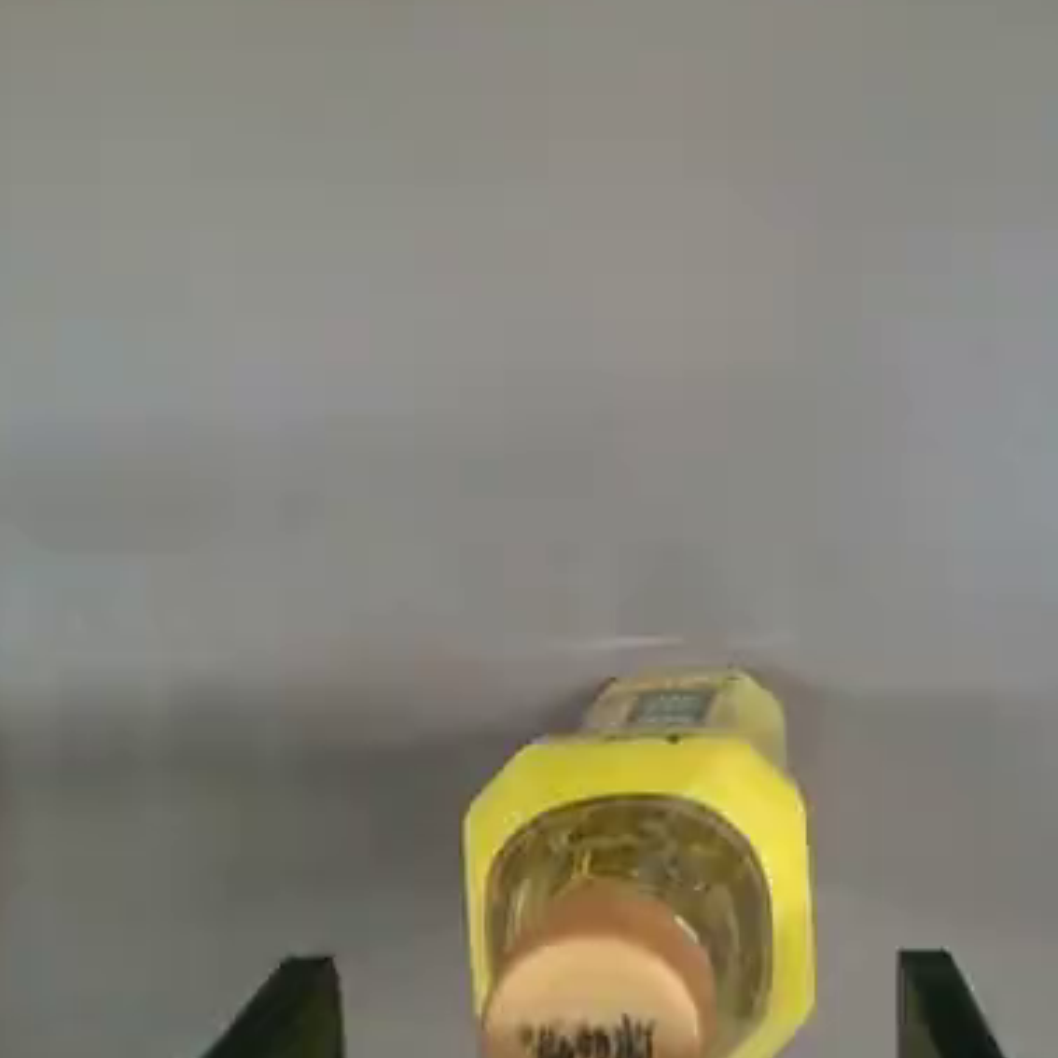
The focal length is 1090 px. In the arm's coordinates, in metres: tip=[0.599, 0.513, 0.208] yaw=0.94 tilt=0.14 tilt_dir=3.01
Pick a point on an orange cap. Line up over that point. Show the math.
Orange cap: at (600, 1009)
Spot straight below the gripper: (627, 972)
Offset right in the image ≈ -0.001 m
Offset up in the image ≈ 0.003 m
Image right, in the arm's axes = (cos(yaw), sin(yaw)) = (cos(0.94), sin(0.94)) = (0.590, 0.808)
Image up, in the arm's axes = (-sin(yaw), cos(yaw)) = (-0.808, 0.590)
Move = offset right * image right + offset up * image up = -0.001 * (0.590, 0.808) + 0.003 * (-0.808, 0.590) = (-0.003, 0.001) m
Target = tip + move = (0.599, 0.513) + (-0.003, 0.001) = (0.596, 0.514) m
Distance to move = sqrt((-0.003)^2 + 0.001^2) = 0.003 m
Lined up to begin with (within 0.02 m)? 0.003 < 0.02, so yes
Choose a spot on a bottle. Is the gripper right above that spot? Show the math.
Bottle: at (636, 846)
Spot straight below the gripper: (627, 972)
Offset right in the image ≈ 0.000 m
Offset up in the image ≈ 0.016 m
Image right, in the arm's axes = (cos(yaw), sin(yaw)) = (cos(0.94), sin(0.94)) = (0.590, 0.808)
Image up, in the arm's axes = (-sin(yaw), cos(yaw)) = (-0.808, 0.590)
Move = offset right * image right + offset up * image up = 0.000 * (0.590, 0.808) + 0.016 * (-0.808, 0.590) = (-0.013, 0.009) m
Target = tip + move = (0.599, 0.513) + (-0.013, 0.009) = (0.586, 0.522) m
Distance to move = sqrt((-0.013)^2 + 0.009^2) = 0.016 m
Lined up (within 0.02 m)? 0.016 < 0.02, so yes
